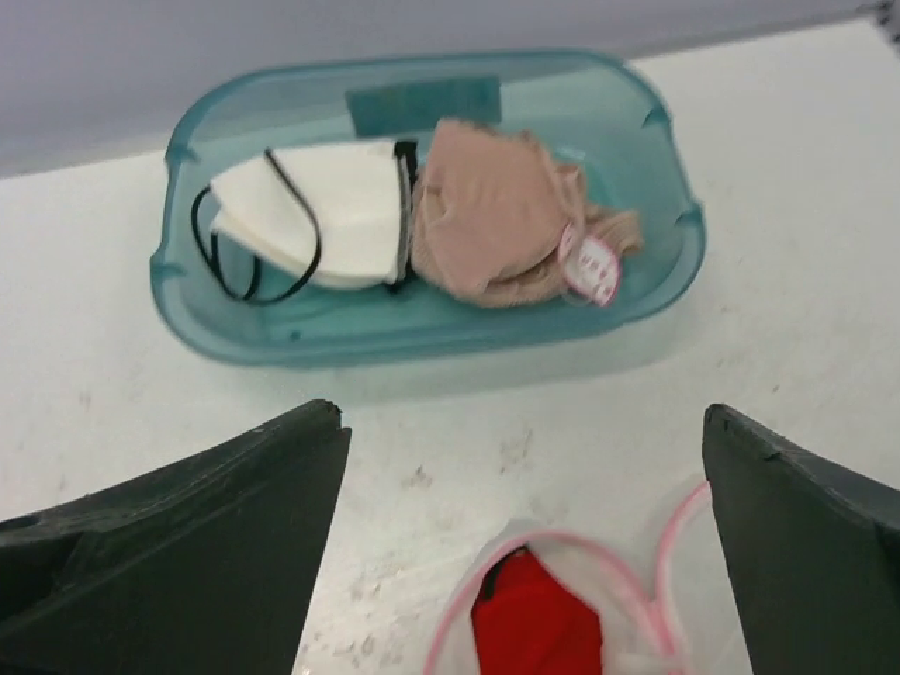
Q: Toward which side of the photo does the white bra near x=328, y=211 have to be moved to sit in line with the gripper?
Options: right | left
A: right
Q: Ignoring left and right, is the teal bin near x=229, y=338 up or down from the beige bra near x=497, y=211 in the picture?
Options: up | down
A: down
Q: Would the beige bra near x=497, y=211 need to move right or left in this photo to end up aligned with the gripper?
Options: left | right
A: right
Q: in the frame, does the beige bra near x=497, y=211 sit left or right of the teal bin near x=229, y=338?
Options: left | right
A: right
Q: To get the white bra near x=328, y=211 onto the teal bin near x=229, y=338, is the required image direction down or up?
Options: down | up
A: down
